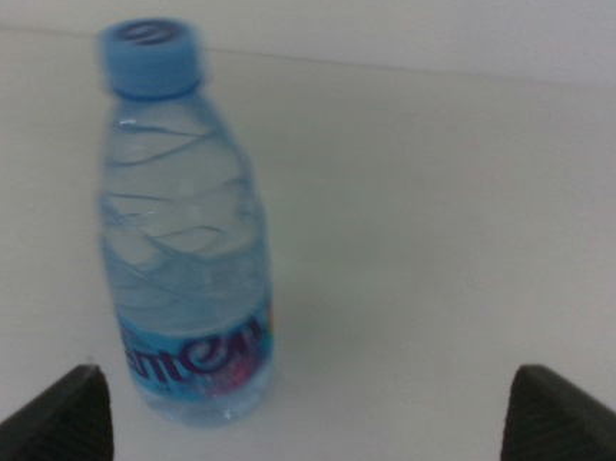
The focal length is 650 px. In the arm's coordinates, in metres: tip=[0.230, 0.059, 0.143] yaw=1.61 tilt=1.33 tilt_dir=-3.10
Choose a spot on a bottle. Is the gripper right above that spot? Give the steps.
Bottle: pixel (188, 228)
Where the gripper would land: below the image
Gap right in the image: about -0.035 m
Gap up in the image: about 0.102 m
Image right, in the arm's axes = (cos(yaw), sin(yaw)) = (cos(1.61), sin(1.61)) = (-0.039, 0.999)
Image up, in the arm's axes = (-sin(yaw), cos(yaw)) = (-0.999, -0.039)
Move = gap right * image right + gap up * image up = -0.035 * (-0.039, 0.999) + 0.102 * (-0.999, -0.039) = (-0.101, -0.039) m
Target = tip + move = (0.230, 0.059) + (-0.101, -0.039) = (0.129, 0.020) m
Distance to move = sqrt((-0.101)^2 + (-0.039)^2) = 0.108 m
Lined up (within 0.02 m)? 0.108 >= 0.02, so no
